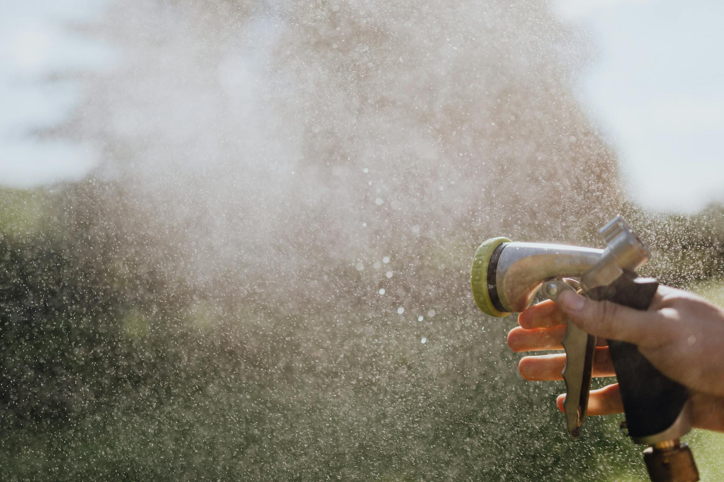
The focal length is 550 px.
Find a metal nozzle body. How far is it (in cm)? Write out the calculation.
Pixel: (538, 269)
Opposite edges: (496, 285), (602, 250)
Size in pixels = √((602 − 496)² + (285 − 250)²) = 112 px
True size ≈ 7.4 cm
Distance from the camera = focal length × true size ÷ size in pixels = 550 × 7.4 ÷ 112 = 36.3 cm
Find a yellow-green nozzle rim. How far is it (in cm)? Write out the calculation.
Pixel: (483, 276)
Opposite edges: (483, 312), (486, 241)
Size in pixels = √((486 − 483)² + (312 − 241)²) = 71 px
True size ≈ 5.0 cm
Distance from the camera = focal length × true size ÷ size in pixels = 550 × 5.0 ÷ 71 = 38.7 cm
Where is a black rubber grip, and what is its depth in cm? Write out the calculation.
Pixel: (636, 370)
Opposite edges: (622, 276), (655, 433)
Size in pixels = √((655 − 622)² + (433 − 276)²) = 160 px
True size ≈ 9.7 cm
Distance from the camera = focal length × true size ÷ size in pixels = 550 × 9.7 ÷ 160 = 33.3 cm
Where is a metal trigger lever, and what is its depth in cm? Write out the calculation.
Pixel: (574, 359)
Opposite edges: (564, 278), (577, 436)
Size in pixels = √((577 − 564)² + (436 − 278)²) = 159 px
True size ≈ 10.6 cm
Distance from the camera = focal length × true size ÷ size in pixels = 550 × 10.6 ÷ 159 = 36.7 cm
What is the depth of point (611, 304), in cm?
33.4
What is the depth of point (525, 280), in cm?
36.9
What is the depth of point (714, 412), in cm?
38.3
